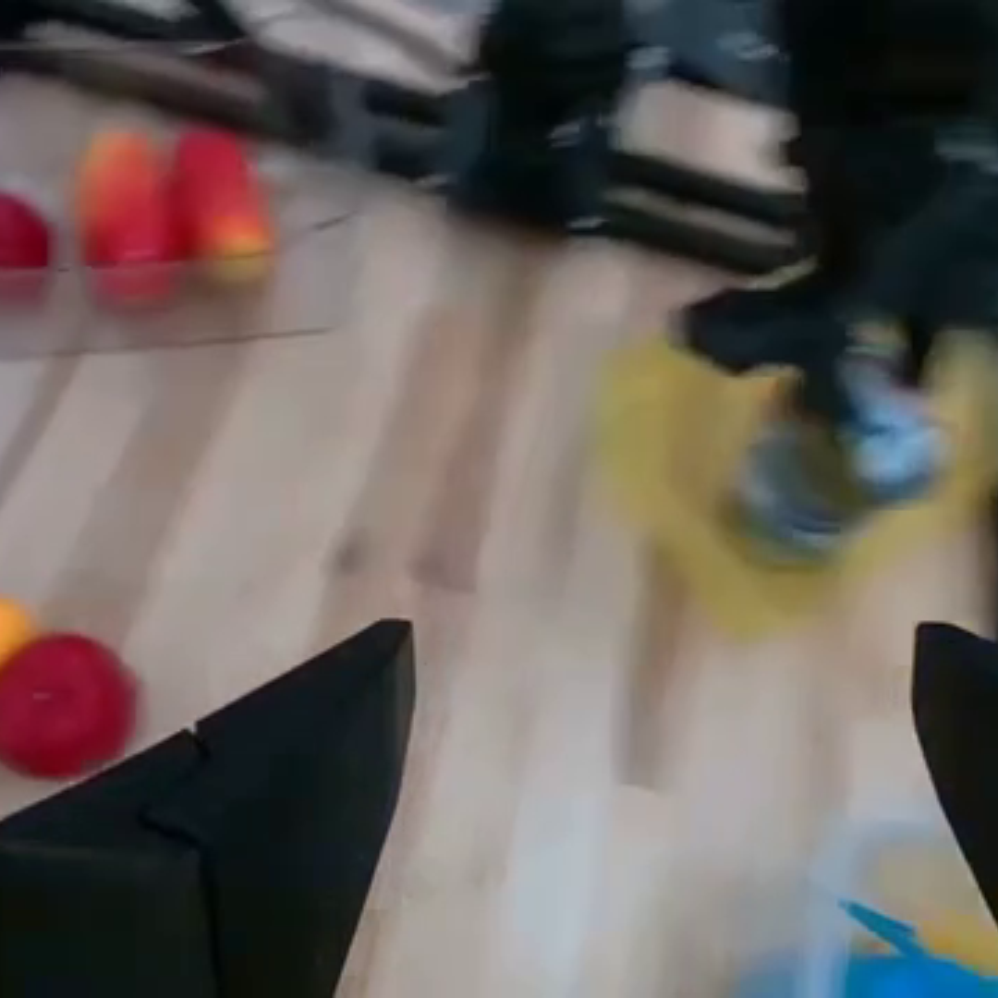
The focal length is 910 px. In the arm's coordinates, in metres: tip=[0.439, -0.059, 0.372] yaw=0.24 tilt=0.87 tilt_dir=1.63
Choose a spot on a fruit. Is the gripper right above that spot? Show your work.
Fruit: pixel (59, 697)
Spot straight below the gripper: (443, 902)
Error right in the image: about -0.180 m
Error up in the image: about 0.077 m
Image right, in the arm's axes = (cos(yaw), sin(yaw)) = (cos(0.24), sin(0.24)) = (0.971, 0.238)
Image up, in the arm's axes = (-sin(yaw), cos(yaw)) = (-0.238, 0.971)
Move = error right * image right + error up * image up = -0.180 * (0.971, 0.238) + 0.077 * (-0.238, 0.971) = (-0.193, 0.032) m
Target = tip + move = (0.439, -0.059) + (-0.193, 0.032) = (0.246, -0.027) m
Length of the move = sqrt((-0.193)^2 + 0.032^2) = 0.196 m
Lined up (within 0.02 m)? 0.196 >= 0.02, so no
